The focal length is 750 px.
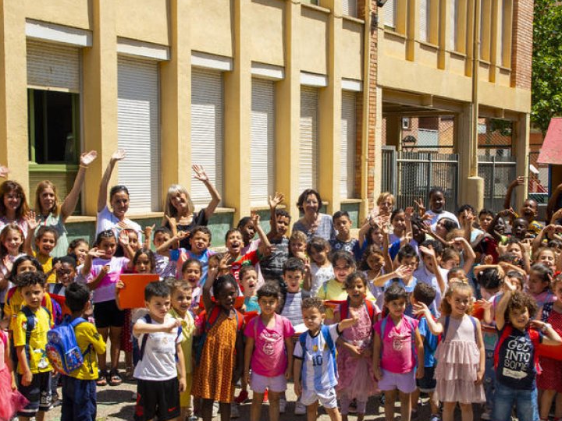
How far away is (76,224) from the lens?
9.63 meters

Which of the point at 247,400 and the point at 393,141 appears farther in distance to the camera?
the point at 393,141

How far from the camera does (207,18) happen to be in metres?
11.3

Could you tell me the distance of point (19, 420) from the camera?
5372mm

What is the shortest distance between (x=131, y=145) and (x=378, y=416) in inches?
231

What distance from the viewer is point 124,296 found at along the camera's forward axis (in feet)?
18.9

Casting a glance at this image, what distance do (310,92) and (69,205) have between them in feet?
24.0

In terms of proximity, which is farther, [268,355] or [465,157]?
[465,157]

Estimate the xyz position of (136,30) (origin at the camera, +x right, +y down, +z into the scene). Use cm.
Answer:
(-198, -246, 1026)

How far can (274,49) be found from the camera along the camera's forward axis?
41.2 ft

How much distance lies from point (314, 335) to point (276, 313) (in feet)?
1.39

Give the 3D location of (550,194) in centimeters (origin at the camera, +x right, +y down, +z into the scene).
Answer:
(594, -35, 1622)

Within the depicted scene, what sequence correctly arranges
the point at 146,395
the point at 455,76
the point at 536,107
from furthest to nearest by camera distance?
the point at 536,107 → the point at 455,76 → the point at 146,395

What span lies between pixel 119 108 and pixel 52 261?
177 inches

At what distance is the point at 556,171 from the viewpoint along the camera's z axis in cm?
1597

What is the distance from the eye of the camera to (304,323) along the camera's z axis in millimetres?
6035

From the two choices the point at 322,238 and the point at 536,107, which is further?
the point at 536,107

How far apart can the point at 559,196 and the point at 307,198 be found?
31.1 ft

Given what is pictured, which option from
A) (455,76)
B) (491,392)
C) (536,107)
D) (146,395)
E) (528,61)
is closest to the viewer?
(146,395)

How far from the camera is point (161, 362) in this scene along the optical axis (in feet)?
16.9

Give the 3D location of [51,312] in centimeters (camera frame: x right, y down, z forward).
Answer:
(-171, 76, 568)

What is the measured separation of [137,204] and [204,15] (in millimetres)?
3004

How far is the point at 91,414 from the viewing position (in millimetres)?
5120
